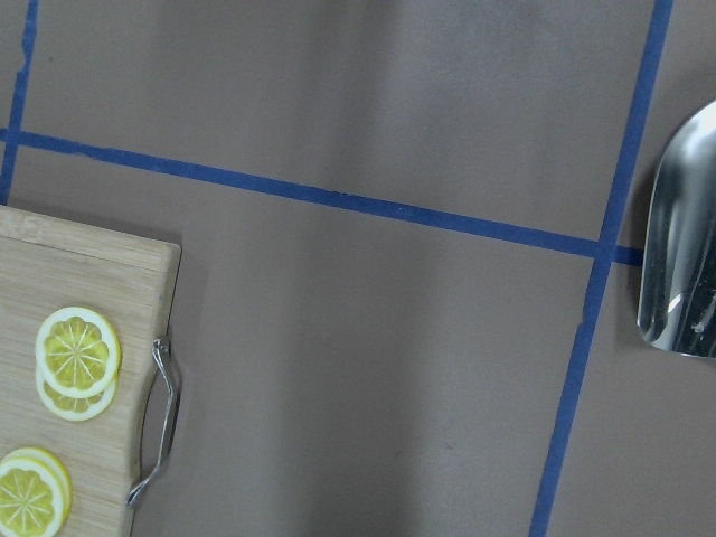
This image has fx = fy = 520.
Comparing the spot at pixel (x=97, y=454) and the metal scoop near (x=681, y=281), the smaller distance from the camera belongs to the metal scoop near (x=681, y=281).
